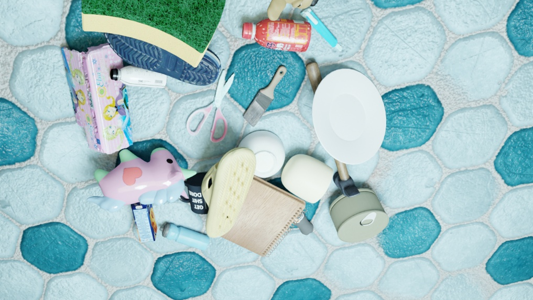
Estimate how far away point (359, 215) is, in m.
1.15
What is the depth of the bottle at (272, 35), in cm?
99.0
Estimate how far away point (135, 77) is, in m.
0.99
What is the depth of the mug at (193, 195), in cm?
116.2
